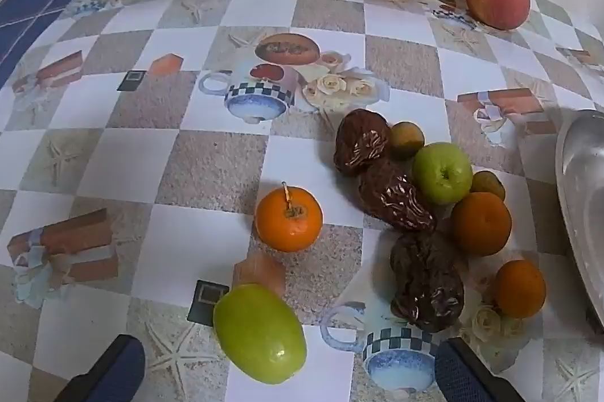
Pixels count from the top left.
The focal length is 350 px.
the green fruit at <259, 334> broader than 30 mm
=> yep
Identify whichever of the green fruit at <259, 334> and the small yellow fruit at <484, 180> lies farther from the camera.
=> The small yellow fruit lies farther out.
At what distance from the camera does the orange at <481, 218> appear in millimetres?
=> Approximately 179 mm.
